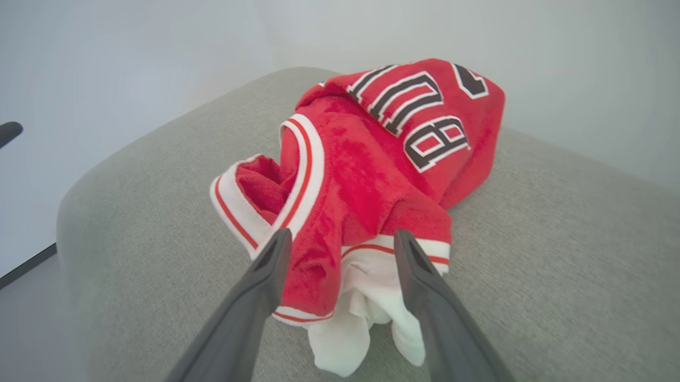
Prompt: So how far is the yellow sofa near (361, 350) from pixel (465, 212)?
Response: There isn't a yellow sofa in this view.

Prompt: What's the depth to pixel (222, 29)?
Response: Around 807 mm.

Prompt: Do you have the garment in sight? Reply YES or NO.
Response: YES

